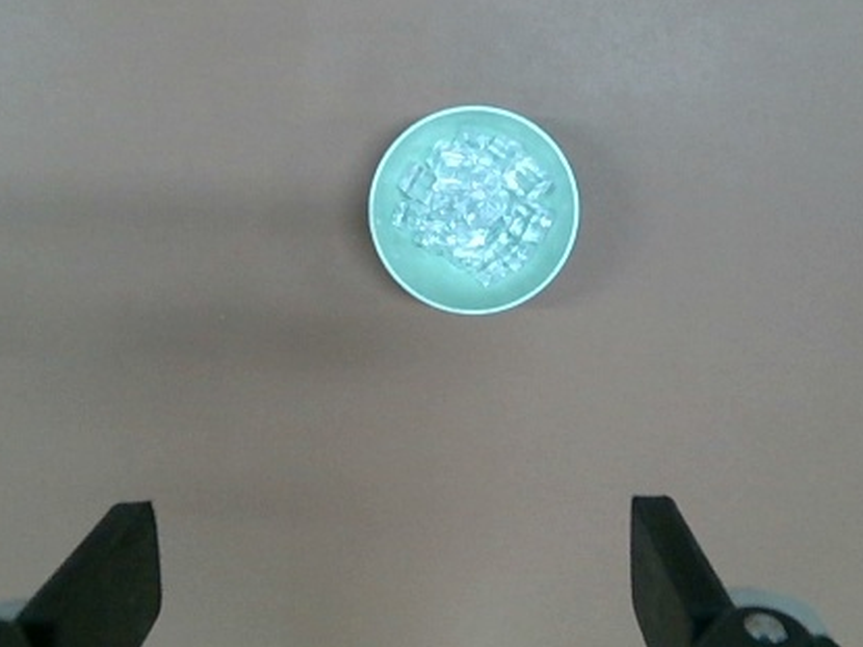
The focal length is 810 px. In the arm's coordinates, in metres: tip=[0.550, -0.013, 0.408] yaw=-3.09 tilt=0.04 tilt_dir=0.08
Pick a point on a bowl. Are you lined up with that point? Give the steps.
Bowl: pixel (423, 273)
Spot straight below the gripper: (448, 240)
Error right in the image: about -0.017 m
Error up in the image: about -0.022 m
Image right, in the arm's axes = (cos(yaw), sin(yaw)) = (cos(-3.09), sin(-3.09)) = (-0.999, -0.052)
Image up, in the arm's axes = (-sin(yaw), cos(yaw)) = (0.052, -0.999)
Move = error right * image right + error up * image up = -0.017 * (-0.999, -0.052) + (-0.022) * (0.052, -0.999) = (0.016, 0.023) m
Goal = tip + move = (0.550, -0.013) + (0.016, 0.023) = (0.566, 0.010) m
Distance to move = sqrt(0.016^2 + 0.023^2) = 0.028 m
Lined up (within 0.02 m)? 0.028 >= 0.02, so no
